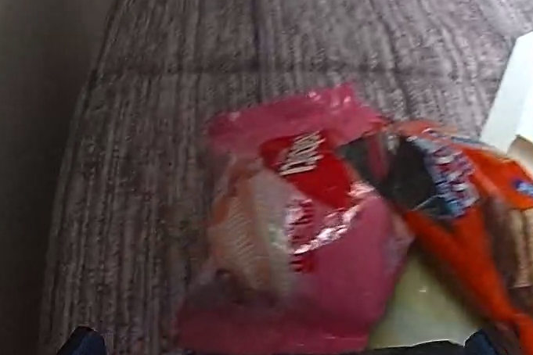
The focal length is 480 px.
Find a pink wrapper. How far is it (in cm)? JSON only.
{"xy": [304, 250], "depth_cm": 14.1}
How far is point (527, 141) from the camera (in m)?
0.215
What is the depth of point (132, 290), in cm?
17.4
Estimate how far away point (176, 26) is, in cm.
25.3
